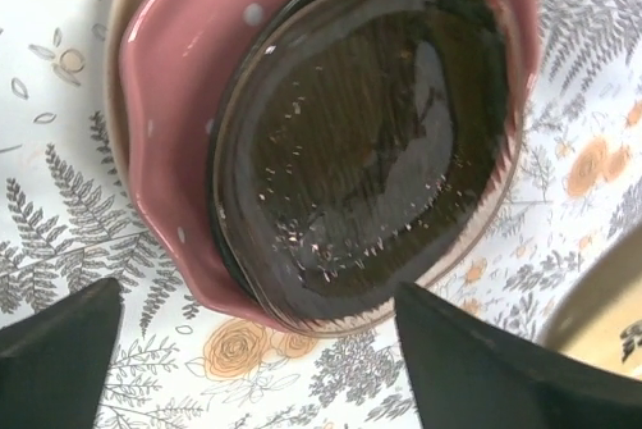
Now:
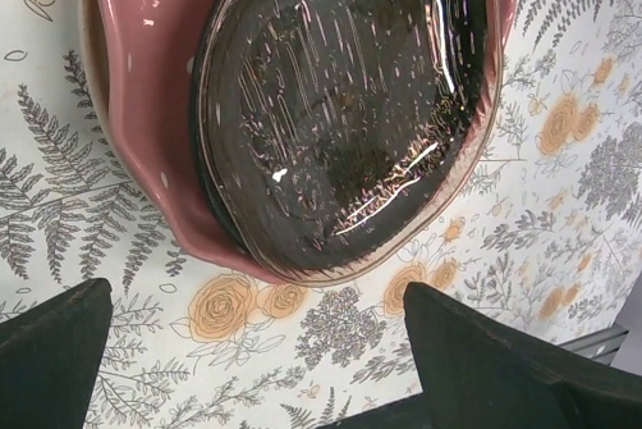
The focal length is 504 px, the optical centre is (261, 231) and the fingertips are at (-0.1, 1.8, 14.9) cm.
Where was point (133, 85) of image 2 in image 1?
[152, 147]
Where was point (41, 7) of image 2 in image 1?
[70, 73]
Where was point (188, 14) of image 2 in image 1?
[208, 80]
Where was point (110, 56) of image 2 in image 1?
[131, 123]
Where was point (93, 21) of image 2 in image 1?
[117, 90]
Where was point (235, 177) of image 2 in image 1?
[249, 234]
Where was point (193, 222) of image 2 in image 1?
[208, 275]
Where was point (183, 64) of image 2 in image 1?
[202, 126]
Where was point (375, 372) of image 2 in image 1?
[391, 409]
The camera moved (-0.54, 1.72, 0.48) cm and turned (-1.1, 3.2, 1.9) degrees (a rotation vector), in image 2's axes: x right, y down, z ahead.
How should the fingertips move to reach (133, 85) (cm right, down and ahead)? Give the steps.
In image 1: (152, 147)
Lens distortion: small
Without the rotation = (152, 147) rotated by (1.1, -3.2, -1.9) degrees = (119, 140)
Parallax in y = 140 - 85 = 55 px
Pixels from centre = 140 - 231 = -91 px
Depth = (focal length · move down - pixels from centre · move ahead) / parallax = (504 · 1.72 - (-91) · 0.48) / 55 = (866.88 - (-43.68)) / 55 = 910.56 / 55 = 16.6 cm
Right of the camera = (x - centre x) · depth / focal length = (133 - 261) · 16.6 / 504 = -4.2 cm
Down from the camera = (y - centre y) · depth / focal length = (85 - 231) · 16.6 / 504 = -4.8 cm
From the fingertips = (right, down, depth) - fingertips = (-4.2, -4.8, 16.6) - (-0.1, 1.8, 14.9) = (-4.1, -6.6, 1.7) cm
Would closing now pinch that exact spot? no
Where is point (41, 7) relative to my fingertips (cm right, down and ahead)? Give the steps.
In image 1: (70, 73)
Lens distortion: small
Without the rotation = (70, 73) rotated by (1.1, -3.2, -1.9) degrees = (30, 66)
Parallax in y = 66 - 7 = 59 px
Pixels from centre = 66 - 231 = -165 px
Depth = (focal length · move down - pixels from centre · move ahead) / parallax = (504 · 1.72 - (-165) · 0.48) / 59 = (866.88 - (-79.2)) / 59 = 946.08 / 59 = 16.0 cm
Right of the camera = (x - centre x) · depth / focal length = (41 - 261) · 16.0 / 504 = -7.0 cm
Down from the camera = (y - centre y) · depth / focal length = (7 - 231) · 16.0 / 504 = -7.1 cm
From the fingertips = (right, down, depth) - fingertips = (-7.0, -7.1, 16.0) - (-0.1, 1.8, 14.9) = (-6.9, -8.9, 1.1) cm
Would closing now pinch that exact spot? no
